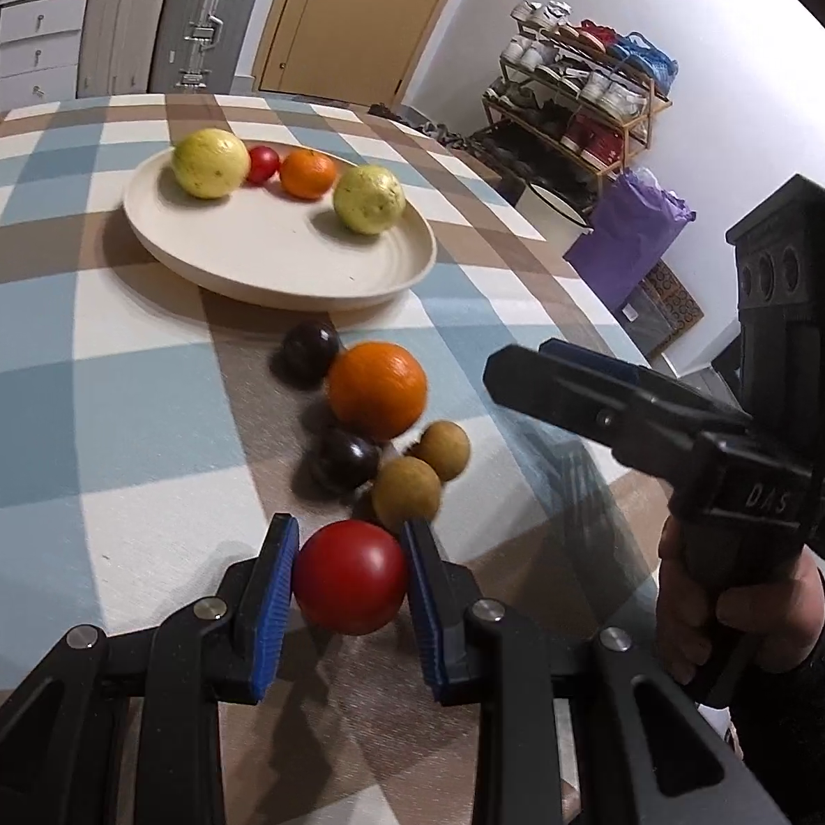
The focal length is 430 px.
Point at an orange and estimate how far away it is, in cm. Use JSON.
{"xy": [374, 384], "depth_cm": 18.3}
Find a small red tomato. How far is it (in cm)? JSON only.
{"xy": [351, 570], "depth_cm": 10.4}
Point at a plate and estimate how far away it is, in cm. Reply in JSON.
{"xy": [258, 245], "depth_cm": 27.1}
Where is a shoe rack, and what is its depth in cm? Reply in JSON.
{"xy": [653, 110], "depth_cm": 103.0}
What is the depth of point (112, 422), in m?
0.171
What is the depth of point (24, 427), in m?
0.153
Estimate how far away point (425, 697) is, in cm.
14.6
